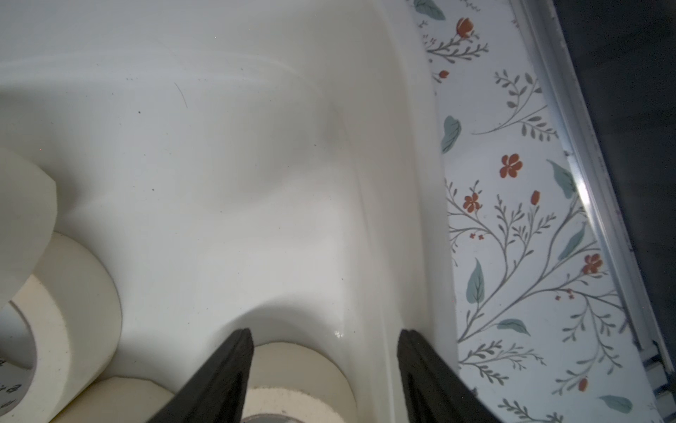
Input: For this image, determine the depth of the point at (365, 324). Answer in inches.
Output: around 7.0in
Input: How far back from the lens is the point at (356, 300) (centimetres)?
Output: around 17.5cm
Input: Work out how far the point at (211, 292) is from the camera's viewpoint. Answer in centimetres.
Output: around 16.9cm
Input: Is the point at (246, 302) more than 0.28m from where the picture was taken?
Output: no
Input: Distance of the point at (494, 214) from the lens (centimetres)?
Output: around 17.9cm
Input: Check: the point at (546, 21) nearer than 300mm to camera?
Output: yes
